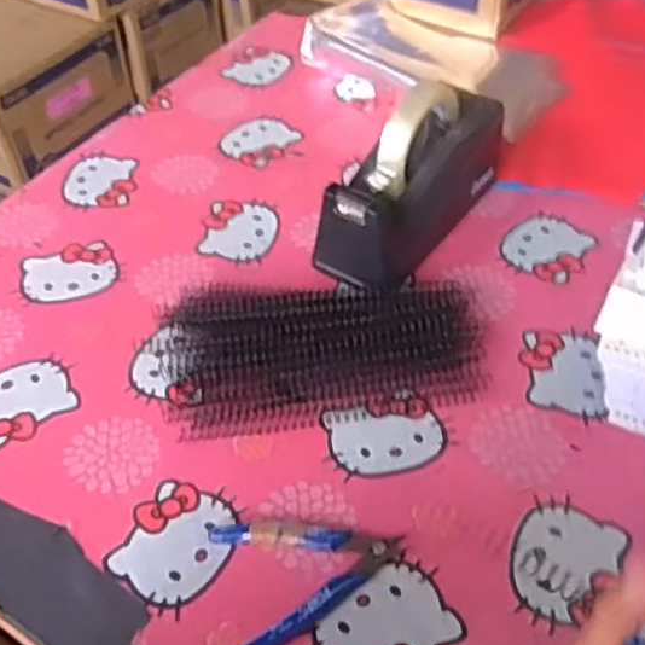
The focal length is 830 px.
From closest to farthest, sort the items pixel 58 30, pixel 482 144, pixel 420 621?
1. pixel 420 621
2. pixel 482 144
3. pixel 58 30

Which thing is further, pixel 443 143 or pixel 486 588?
pixel 443 143

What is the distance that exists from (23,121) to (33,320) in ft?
4.69

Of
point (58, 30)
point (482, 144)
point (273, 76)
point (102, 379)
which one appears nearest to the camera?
point (102, 379)

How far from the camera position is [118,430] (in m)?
0.61

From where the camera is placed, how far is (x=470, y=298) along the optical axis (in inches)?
27.06

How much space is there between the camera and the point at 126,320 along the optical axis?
2.251 feet

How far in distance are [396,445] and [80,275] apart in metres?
0.32

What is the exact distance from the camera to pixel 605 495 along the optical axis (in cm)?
57.2

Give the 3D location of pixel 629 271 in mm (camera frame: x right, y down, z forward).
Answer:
(203, -34, 543)

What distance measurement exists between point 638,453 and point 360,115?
477 millimetres

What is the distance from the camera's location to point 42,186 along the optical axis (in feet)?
2.71

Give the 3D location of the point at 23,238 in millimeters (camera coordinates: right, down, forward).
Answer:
(-277, -79, 767)

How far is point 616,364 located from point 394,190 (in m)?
0.24

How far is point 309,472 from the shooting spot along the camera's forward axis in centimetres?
58.7

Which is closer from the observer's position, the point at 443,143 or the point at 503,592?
the point at 503,592

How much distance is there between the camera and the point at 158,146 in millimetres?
863

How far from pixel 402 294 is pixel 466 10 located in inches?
18.99

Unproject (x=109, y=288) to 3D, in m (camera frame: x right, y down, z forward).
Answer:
(-0.185, -0.031, 0.722)

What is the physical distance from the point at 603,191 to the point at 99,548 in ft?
1.77

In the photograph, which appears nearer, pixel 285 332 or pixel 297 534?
pixel 297 534

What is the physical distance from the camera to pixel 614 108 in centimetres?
82.6

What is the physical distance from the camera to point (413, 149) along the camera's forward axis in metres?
0.69
